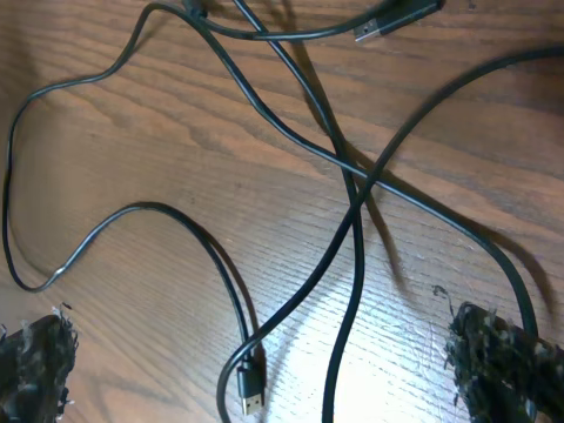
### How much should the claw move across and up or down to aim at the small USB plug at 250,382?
Right 0.0 inches / down 4.7 inches

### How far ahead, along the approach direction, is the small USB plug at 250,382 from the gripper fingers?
About 3.7 inches

